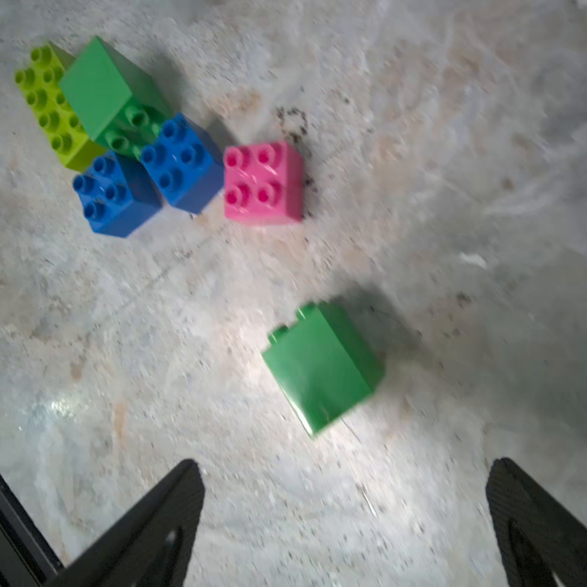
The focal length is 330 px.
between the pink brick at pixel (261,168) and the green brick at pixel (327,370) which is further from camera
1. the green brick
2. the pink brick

2.

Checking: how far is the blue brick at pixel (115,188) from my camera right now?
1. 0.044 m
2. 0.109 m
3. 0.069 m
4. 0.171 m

4.

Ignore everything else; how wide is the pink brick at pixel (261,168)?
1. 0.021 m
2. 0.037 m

2.

